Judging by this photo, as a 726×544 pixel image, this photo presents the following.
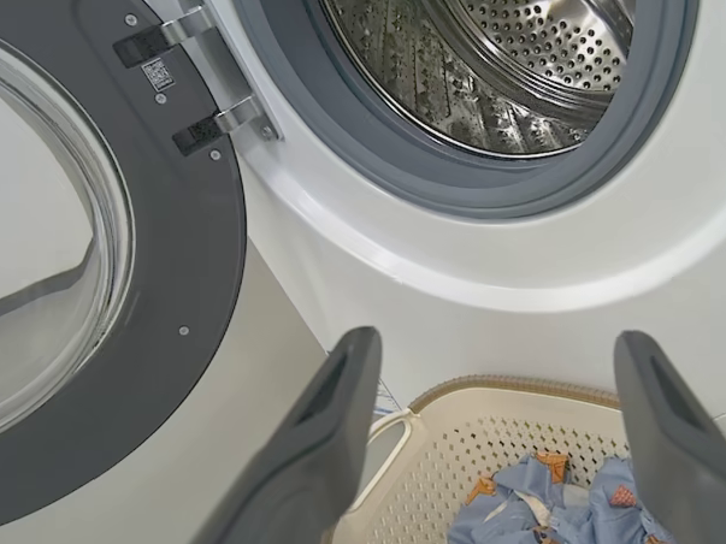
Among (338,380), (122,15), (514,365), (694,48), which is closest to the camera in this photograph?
(338,380)

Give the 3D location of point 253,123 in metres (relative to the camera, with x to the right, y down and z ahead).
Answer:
(-0.090, -0.125, 0.519)

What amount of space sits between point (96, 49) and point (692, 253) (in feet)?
1.387

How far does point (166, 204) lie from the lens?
48.6 cm

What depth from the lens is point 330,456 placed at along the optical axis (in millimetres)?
80

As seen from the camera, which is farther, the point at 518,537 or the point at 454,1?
the point at 454,1

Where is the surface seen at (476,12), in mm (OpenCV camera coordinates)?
(132, -308, 682)

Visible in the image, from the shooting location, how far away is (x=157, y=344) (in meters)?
0.512

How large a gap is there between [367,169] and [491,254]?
0.123 meters

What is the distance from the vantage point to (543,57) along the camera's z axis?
0.667 metres

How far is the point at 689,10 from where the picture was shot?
27.0cm

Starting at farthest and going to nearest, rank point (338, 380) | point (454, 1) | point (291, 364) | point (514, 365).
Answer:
point (291, 364) > point (454, 1) > point (514, 365) > point (338, 380)

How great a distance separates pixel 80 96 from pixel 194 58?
0.295 ft

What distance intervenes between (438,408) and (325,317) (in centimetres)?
17.0

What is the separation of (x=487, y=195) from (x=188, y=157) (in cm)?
23.4

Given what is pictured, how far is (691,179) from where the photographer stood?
1.064ft

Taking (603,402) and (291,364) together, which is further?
(291,364)

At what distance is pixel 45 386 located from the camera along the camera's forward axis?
496 mm

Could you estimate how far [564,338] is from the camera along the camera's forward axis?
45.6 centimetres

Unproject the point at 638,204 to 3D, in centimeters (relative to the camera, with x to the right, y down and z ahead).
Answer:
(17.7, -4.3, 35.9)

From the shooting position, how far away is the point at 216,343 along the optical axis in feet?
1.763

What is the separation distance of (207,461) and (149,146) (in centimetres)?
50.9
